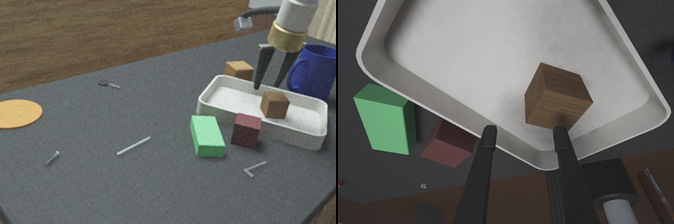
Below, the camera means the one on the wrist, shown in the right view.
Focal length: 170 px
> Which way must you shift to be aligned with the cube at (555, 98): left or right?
right
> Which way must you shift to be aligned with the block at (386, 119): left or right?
left
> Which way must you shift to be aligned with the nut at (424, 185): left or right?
left
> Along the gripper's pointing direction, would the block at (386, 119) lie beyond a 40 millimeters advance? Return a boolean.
false
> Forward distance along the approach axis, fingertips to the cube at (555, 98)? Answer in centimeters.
2.1 centimeters
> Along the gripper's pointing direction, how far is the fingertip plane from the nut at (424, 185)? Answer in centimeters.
1.2 centimeters
